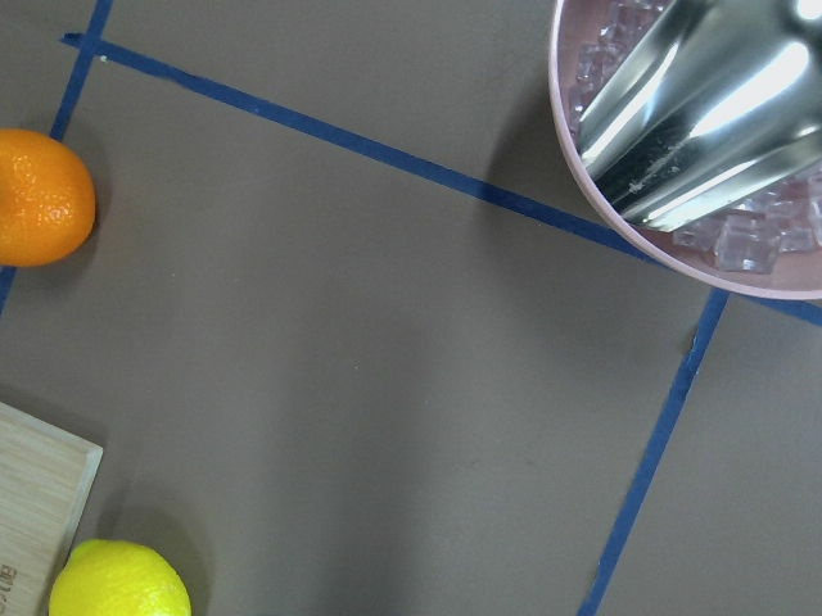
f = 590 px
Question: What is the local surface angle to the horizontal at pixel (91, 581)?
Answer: about 33°

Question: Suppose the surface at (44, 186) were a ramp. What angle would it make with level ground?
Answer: about 40°

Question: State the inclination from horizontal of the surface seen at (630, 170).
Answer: about 23°

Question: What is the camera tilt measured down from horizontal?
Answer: about 85°

